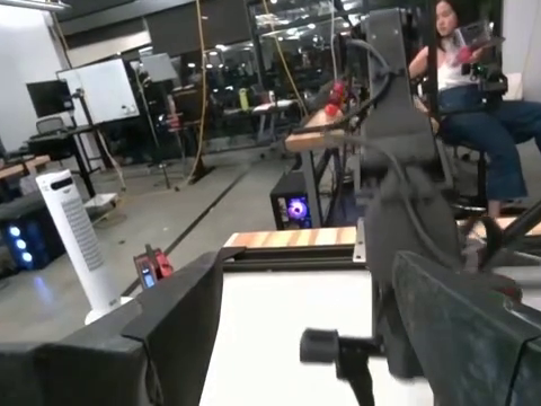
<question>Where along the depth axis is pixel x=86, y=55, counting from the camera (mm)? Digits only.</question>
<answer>5166</answer>
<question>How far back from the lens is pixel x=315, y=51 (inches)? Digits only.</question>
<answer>173.3</answer>
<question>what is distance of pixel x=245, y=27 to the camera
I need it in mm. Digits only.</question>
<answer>4425</answer>
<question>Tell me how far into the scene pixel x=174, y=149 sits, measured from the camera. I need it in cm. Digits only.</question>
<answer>518.0</answer>
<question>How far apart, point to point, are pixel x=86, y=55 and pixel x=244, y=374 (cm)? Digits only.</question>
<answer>580.7</answer>
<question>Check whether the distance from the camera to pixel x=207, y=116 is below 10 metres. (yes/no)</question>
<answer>yes</answer>
